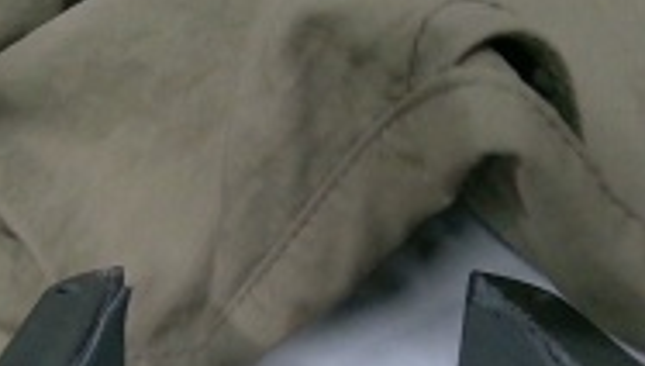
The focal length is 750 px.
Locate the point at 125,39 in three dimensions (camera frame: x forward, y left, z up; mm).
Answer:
(147, 39, 28)

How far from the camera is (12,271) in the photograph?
137 mm

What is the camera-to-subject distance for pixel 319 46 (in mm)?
120

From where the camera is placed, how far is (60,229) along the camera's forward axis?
0.133 meters

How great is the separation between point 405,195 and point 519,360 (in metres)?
0.034

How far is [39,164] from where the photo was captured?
146 millimetres

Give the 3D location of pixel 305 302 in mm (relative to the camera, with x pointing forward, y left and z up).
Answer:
(113, 3, -18)

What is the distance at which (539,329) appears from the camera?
82 mm

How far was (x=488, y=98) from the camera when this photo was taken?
10.6 centimetres

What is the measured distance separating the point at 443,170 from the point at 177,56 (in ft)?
0.201

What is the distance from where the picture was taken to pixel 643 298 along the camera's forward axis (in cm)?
10.7

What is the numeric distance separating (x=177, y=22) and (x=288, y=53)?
0.035 metres

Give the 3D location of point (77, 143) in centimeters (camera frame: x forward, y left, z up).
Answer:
(14.7, 4.9, 0.8)

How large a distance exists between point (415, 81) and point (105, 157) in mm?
64

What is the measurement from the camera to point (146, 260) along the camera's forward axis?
12.4 cm

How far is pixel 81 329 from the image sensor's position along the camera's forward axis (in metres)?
0.079
